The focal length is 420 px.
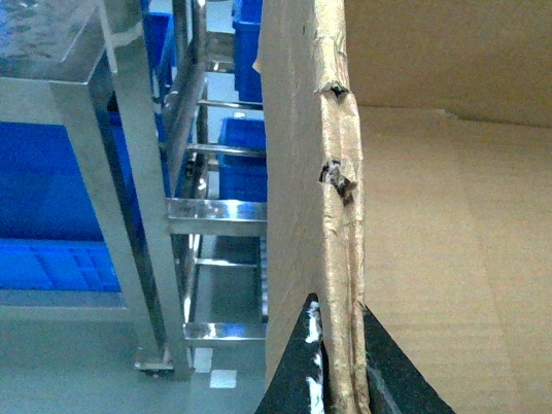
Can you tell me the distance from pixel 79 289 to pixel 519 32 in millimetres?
844

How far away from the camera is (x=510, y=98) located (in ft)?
1.074

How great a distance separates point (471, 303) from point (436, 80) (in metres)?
0.167

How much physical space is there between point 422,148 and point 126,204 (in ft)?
1.456

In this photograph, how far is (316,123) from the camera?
98mm

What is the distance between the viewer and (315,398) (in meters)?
0.065

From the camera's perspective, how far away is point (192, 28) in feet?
3.614

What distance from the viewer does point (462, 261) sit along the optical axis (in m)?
0.288

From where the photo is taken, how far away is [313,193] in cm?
9.5

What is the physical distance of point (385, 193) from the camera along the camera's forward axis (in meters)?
0.307

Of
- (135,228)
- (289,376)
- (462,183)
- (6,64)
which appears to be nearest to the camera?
(289,376)

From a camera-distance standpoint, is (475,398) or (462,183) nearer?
(475,398)

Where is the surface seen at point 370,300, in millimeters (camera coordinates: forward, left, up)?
(267, -61, -60)

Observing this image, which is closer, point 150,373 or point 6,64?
point 6,64

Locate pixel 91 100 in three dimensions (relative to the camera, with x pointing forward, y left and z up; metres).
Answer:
(0.475, 0.205, 0.119)

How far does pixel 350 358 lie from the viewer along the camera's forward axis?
2.93 inches

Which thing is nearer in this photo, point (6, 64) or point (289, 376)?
point (289, 376)

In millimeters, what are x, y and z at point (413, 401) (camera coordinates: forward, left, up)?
(64, -22, -31)

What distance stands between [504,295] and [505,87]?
0.161m

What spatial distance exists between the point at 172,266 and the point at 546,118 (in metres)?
0.565

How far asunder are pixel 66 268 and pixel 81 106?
41.4cm

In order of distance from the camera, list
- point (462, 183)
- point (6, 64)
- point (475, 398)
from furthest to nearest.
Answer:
point (6, 64), point (462, 183), point (475, 398)

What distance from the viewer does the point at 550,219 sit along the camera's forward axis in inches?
12.36
